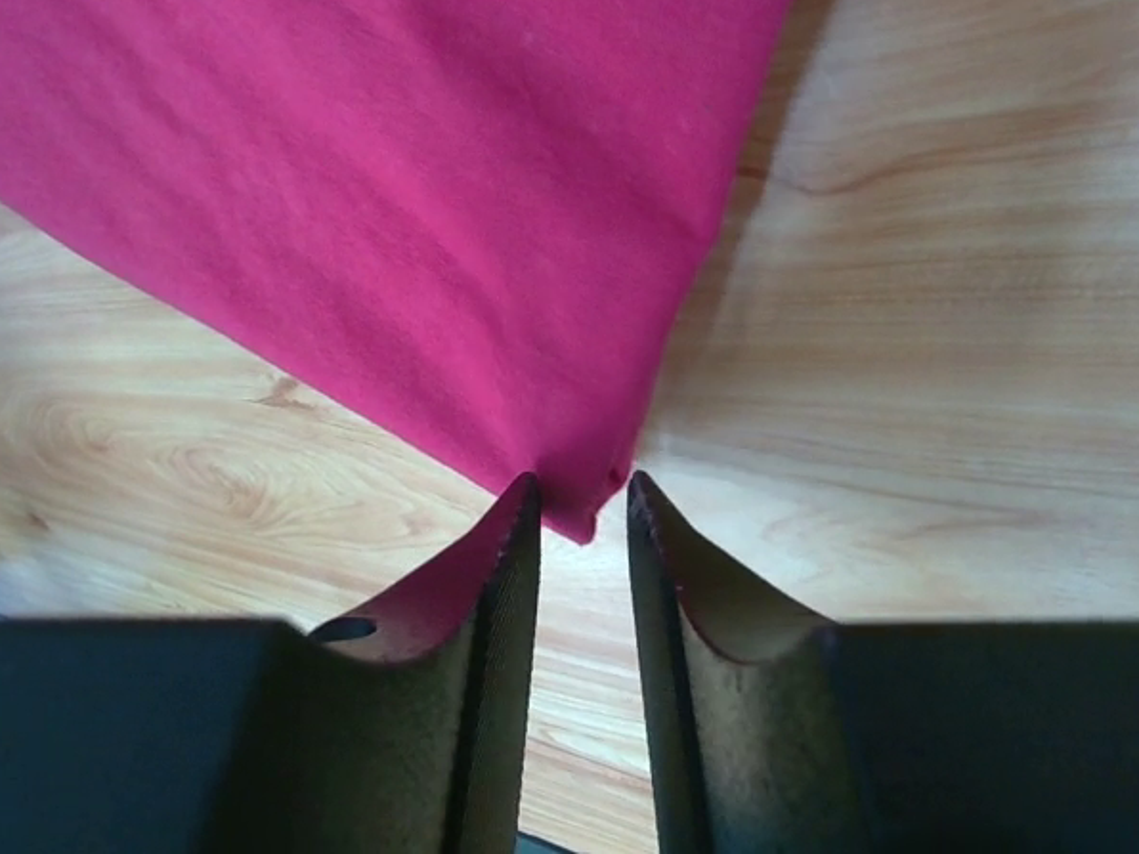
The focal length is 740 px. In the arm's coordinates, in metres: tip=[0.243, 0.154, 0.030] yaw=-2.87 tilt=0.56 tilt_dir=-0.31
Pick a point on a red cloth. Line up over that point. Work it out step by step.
Red cloth: pixel (427, 167)
Where the gripper would land: (584, 493)
Gap right in the picture ~ -0.032 m
Gap up in the picture ~ 0.062 m
Picture right, in the arm's axes = (cos(yaw), sin(yaw)) = (cos(-2.87), sin(-2.87)) = (-0.963, -0.268)
Picture up, in the arm's axes = (-sin(yaw), cos(yaw)) = (0.268, -0.963)
Move = gap right * picture right + gap up * picture up = -0.032 * (-0.963, -0.268) + 0.062 * (0.268, -0.963) = (0.047, -0.051) m
Goal = tip + move = (0.243, 0.154) + (0.047, -0.051) = (0.290, 0.103) m
Distance to move = sqrt(0.047**2 + (-0.051)**2) = 0.069 m
Lined up already (within 0.02 m)? 0.069 >= 0.02, so no
